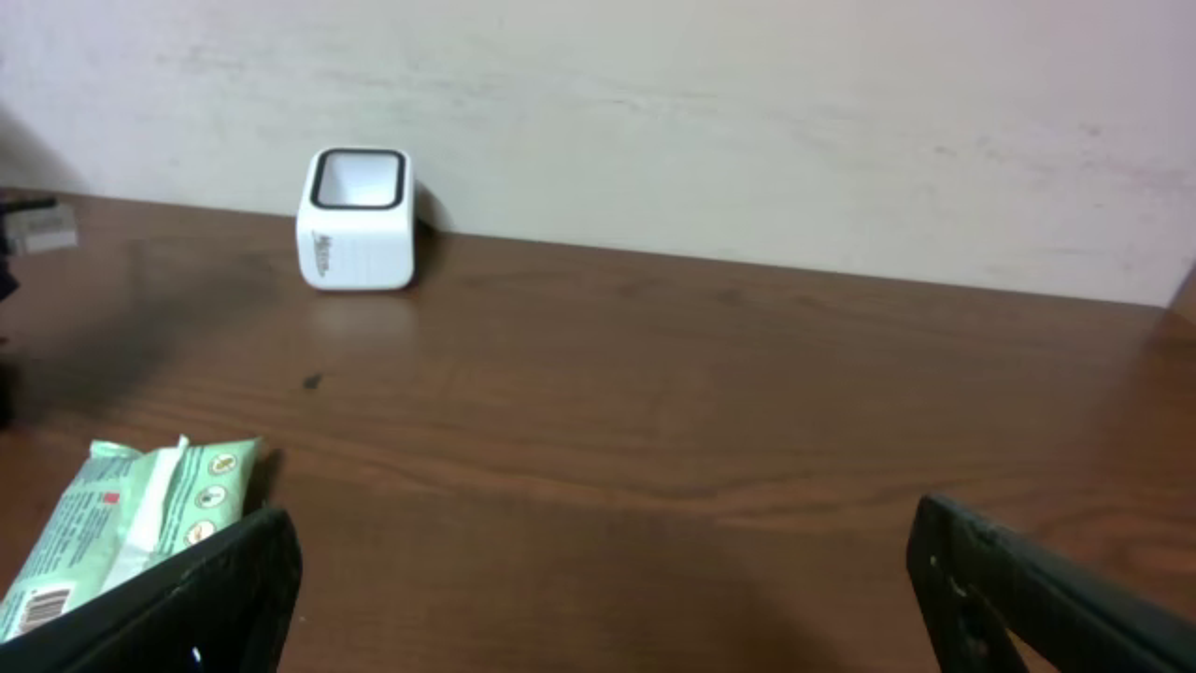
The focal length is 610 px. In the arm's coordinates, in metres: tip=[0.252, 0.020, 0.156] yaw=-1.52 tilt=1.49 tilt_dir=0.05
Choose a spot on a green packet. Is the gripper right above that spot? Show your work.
Green packet: at (146, 503)
Spot straight below the gripper: below the image
Error right in the image ≈ -0.189 m
Error up in the image ≈ 0.127 m
Image right, in the arm's axes = (cos(yaw), sin(yaw)) = (cos(-1.52), sin(-1.52)) = (0.051, -0.999)
Image up, in the arm's axes = (-sin(yaw), cos(yaw)) = (0.999, 0.051)
Move = error right × image right + error up × image up = -0.189 × (0.051, -0.999) + 0.127 × (0.999, 0.051) = (0.117, 0.195) m
New position = tip + move = (0.252, 0.020) + (0.117, 0.195) = (0.369, 0.215) m
Distance to move = √(0.117² + 0.195²) = 0.227 m
Lined up (within 0.02 m)? 0.227 ≥ 0.02, so no
